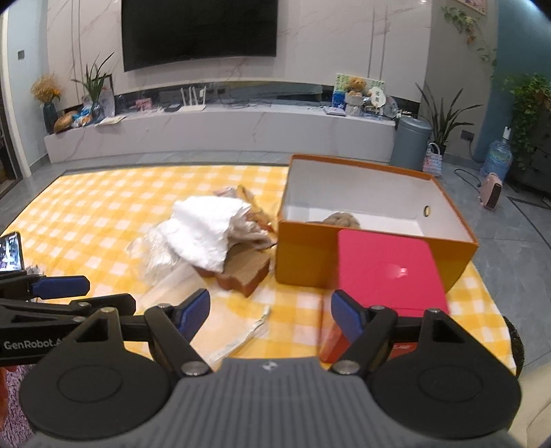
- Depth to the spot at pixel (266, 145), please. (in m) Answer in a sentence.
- The spot at pixel (266, 145) has a depth from the camera of 1.675 m.
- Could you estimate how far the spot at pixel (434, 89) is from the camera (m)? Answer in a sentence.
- From the viewpoint of this photo, the spot at pixel (434, 89) is 1.456 m away.
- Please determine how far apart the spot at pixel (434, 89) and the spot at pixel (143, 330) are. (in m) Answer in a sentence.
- distance from the spot at pixel (434, 89) to the spot at pixel (143, 330) is roughly 2.191 m
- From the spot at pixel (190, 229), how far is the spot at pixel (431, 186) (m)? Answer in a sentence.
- The distance of the spot at pixel (190, 229) from the spot at pixel (431, 186) is about 0.431 m.
